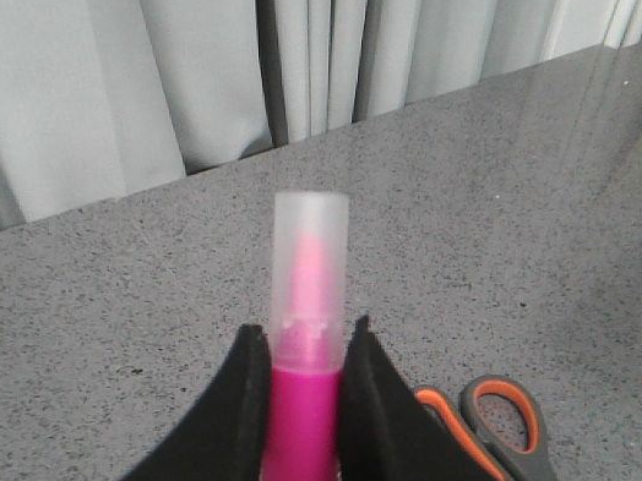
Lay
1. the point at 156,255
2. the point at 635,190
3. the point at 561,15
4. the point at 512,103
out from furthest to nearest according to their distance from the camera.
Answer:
the point at 561,15 → the point at 512,103 → the point at 635,190 → the point at 156,255

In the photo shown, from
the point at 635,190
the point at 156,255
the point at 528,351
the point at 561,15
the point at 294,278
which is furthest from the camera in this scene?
the point at 561,15

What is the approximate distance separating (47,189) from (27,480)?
0.708 feet

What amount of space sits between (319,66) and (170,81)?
5.50 inches

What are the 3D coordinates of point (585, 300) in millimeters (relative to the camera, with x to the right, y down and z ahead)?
(174, 39, 407)

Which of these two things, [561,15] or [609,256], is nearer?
[609,256]

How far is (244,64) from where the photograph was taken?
1.687 feet

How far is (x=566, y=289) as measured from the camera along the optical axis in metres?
0.415

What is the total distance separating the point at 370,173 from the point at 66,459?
320 mm

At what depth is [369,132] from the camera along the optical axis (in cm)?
57.2

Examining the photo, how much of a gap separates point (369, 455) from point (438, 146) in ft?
1.641

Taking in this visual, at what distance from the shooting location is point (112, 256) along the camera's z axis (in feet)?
1.360

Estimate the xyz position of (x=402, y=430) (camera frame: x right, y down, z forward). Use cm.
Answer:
(1.1, 2.5, 8.2)

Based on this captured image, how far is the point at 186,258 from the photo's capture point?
1.374 feet

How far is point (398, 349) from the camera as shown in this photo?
36.8cm

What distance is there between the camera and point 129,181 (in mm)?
465

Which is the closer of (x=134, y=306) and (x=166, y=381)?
(x=166, y=381)

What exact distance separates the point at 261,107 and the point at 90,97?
0.187 metres

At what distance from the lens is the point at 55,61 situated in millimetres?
379

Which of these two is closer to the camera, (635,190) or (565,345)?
(565,345)

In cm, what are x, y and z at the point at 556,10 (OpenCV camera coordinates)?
(28.2, -27.6, 71.9)

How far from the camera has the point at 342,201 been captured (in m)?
0.123

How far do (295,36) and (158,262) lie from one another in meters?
0.230
